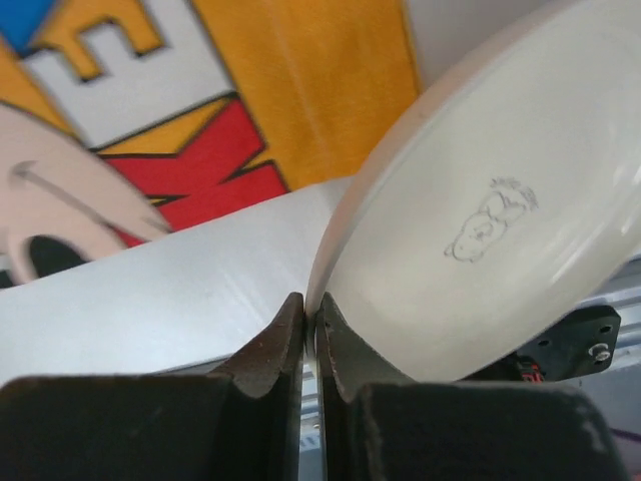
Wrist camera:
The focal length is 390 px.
Operator: Give me the direct distance from the spot at 394,341 to the spot at 38,337. In mm, please. No need to be exact. Digits only.
Robot: 230
Operator: nearer the camera? the spot at 585,258 or the spot at 38,337
Robot: spot at 585,258
Operator: Calculate the distance from the spot at 585,258 to the spot at 238,226. In mm, please. No need to be exact. Digits only.
Robot: 184
Operator: What's the range from the camera to the spot at 626,139? In mm, please. No need to be exact. Digits only.
Robot: 166
Operator: What's the length of the vector from the spot at 478,272 to the spot at 626,139? In mm, please. No need to be exact. Digits only.
Robot: 86
Operator: Give me the range from the camera to the spot at 478,272. In mm, please. No need to be exact. Digits only.
Robot: 206
